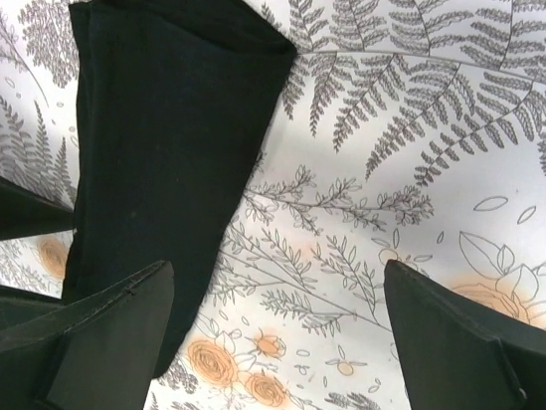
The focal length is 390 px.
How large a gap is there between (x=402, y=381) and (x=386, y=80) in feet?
0.50

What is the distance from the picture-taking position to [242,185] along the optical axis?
7.88 inches

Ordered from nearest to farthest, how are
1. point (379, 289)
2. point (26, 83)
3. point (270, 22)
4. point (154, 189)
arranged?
point (270, 22)
point (379, 289)
point (154, 189)
point (26, 83)

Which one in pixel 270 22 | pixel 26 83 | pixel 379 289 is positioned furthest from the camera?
pixel 26 83

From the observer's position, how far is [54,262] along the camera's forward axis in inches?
11.97

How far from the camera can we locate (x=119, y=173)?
0.714ft

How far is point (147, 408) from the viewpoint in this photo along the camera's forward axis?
32.3 centimetres

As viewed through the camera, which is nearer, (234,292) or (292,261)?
(292,261)

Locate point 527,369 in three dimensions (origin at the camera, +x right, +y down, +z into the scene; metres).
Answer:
(0.042, 0.027, 0.061)

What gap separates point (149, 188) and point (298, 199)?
0.275 ft

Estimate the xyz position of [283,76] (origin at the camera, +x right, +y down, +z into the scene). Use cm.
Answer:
(0.5, -5.5, 17.0)

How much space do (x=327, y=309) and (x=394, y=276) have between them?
0.08m

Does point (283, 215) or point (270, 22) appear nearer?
point (270, 22)

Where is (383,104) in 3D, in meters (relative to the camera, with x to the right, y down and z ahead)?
(0.045, -0.040, 0.159)

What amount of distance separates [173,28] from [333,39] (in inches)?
2.78

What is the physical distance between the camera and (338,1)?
0.15 metres

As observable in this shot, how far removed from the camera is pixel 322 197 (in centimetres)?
18.5

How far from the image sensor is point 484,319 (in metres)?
0.09

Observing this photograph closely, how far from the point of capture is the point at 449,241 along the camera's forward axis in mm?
166

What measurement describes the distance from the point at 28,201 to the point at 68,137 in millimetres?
48

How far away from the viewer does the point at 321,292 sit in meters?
0.20

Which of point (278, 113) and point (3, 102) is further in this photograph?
point (3, 102)

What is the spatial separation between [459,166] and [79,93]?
20.6 centimetres
